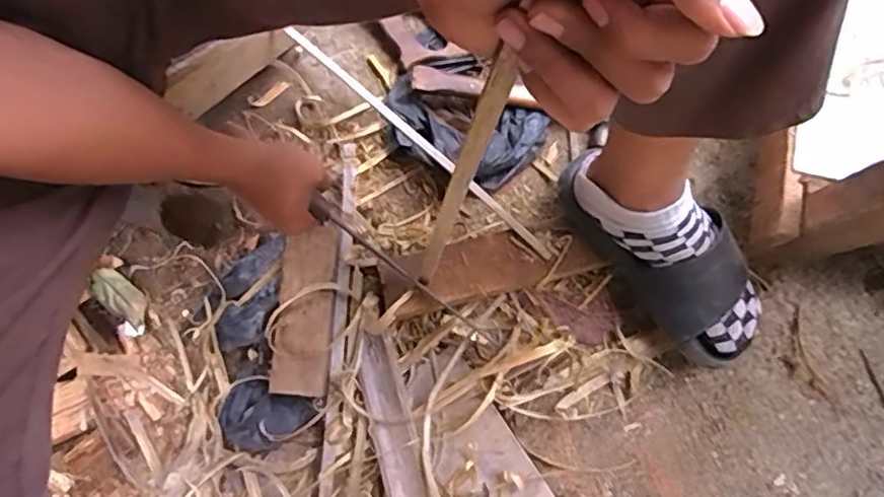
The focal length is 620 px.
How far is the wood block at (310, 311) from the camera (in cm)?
65.8
